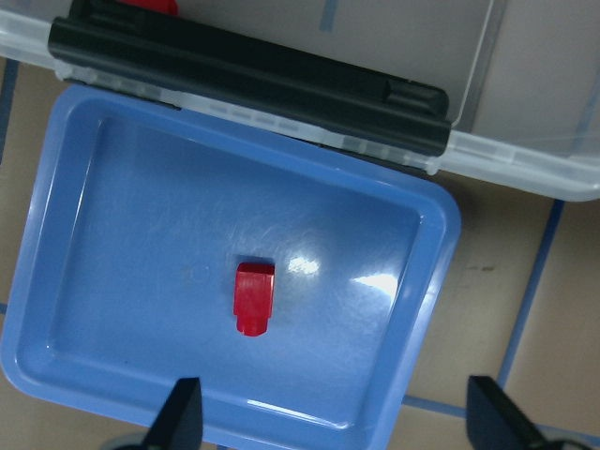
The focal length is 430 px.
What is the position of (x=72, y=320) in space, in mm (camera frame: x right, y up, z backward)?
(-201, -83, -377)

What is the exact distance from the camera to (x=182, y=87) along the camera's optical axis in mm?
193

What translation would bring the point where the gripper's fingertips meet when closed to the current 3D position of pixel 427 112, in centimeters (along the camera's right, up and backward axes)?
(4.5, 11.0, -3.9)

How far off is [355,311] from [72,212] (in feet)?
0.84

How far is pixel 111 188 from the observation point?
0.36m

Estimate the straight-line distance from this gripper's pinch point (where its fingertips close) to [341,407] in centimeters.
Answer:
26.6

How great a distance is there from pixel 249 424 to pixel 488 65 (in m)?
0.37

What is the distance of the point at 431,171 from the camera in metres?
0.21

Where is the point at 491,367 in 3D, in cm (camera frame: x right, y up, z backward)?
(17.5, -13.3, -40.3)

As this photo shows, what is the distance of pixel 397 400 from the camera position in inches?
14.70

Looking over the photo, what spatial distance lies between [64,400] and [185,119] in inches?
10.04

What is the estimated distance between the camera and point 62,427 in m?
0.39

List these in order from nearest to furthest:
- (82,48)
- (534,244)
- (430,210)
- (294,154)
(82,48), (294,154), (430,210), (534,244)

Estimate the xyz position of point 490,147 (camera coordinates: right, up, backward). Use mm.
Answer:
(88, 36, -204)

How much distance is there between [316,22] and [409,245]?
203 millimetres

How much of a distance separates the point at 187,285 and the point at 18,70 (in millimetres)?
220

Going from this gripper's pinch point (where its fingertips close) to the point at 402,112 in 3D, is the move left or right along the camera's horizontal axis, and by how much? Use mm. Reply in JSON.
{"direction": "right", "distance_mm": 33}

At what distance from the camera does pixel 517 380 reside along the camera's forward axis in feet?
1.33

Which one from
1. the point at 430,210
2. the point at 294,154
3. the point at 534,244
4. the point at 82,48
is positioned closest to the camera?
the point at 82,48

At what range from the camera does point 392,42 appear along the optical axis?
1.171ft

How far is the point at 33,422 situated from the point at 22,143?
0.25 metres

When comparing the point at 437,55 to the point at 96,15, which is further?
the point at 437,55

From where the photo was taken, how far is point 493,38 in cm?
36.1

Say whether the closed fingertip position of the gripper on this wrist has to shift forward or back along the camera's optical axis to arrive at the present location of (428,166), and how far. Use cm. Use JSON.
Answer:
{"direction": "forward", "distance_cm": 4.8}

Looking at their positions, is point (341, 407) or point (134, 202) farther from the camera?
point (341, 407)

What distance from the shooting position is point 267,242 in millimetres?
377

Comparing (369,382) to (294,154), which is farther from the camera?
(369,382)
